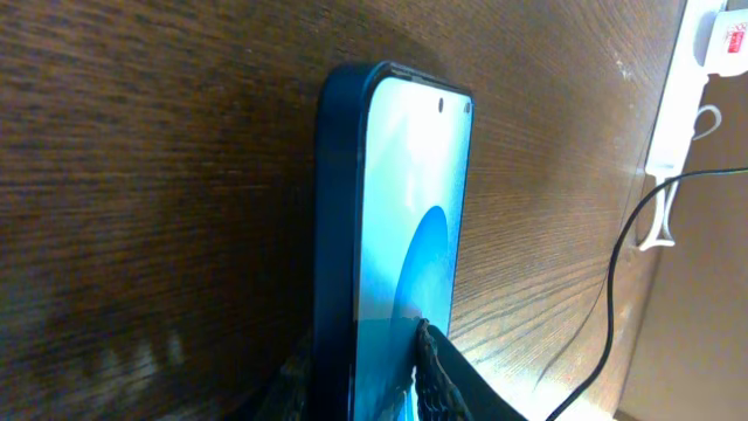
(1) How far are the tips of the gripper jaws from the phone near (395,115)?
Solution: Looks like 57 mm.
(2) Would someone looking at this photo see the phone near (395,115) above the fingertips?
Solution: Yes.
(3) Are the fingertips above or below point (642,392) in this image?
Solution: In the image, the fingertips are above point (642,392).
